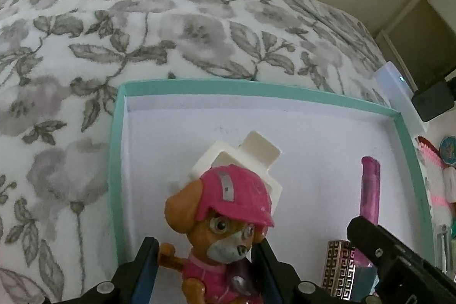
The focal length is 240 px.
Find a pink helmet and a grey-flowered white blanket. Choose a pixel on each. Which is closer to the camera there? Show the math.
Pink helmet: at (235, 191), depth ≈ 9.0 cm
Grey-flowered white blanket: at (30, 61), depth ≈ 15.2 cm
Compare the depths: 9.0 < 15.2
Closer: pink helmet
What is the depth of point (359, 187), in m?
0.182
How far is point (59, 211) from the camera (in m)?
0.131
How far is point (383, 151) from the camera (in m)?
0.205
